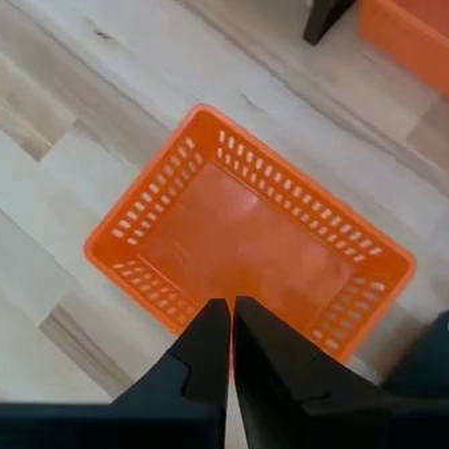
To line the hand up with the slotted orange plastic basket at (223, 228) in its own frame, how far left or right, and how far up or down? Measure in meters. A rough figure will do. 0.01 m right, then 0.04 m down
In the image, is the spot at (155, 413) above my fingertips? no
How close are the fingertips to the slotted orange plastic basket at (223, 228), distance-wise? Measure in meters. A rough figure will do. ~0.19 m
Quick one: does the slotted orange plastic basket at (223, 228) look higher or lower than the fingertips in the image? higher
